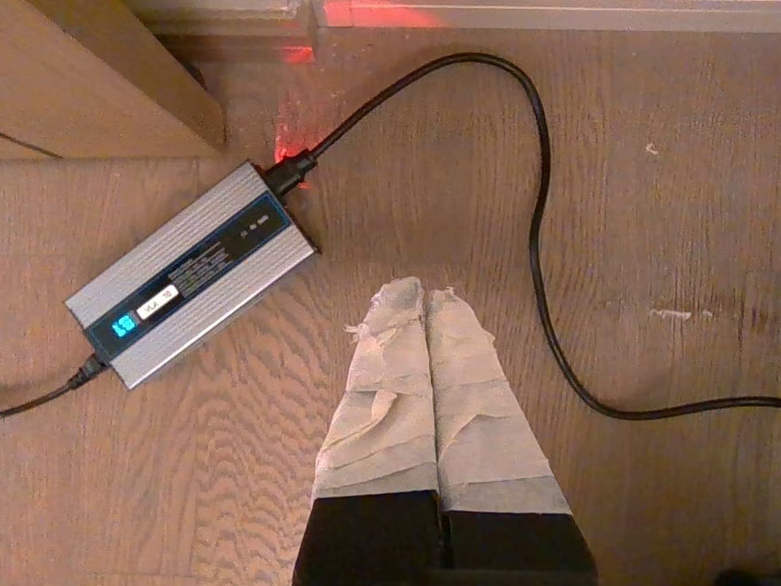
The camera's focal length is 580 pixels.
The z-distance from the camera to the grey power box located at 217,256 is 0.508 metres.
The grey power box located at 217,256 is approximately 0.101 metres in width.
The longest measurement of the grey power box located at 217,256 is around 0.211 metres.
